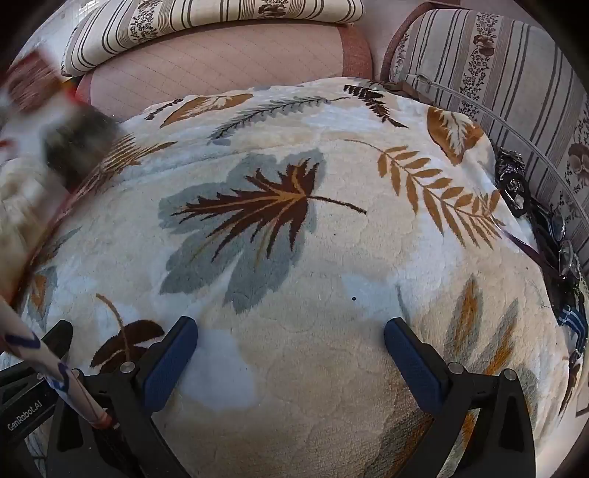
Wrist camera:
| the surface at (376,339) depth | 10.2 cm |
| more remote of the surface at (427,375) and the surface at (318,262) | the surface at (318,262) |
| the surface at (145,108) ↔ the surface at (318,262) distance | 54.1 cm |
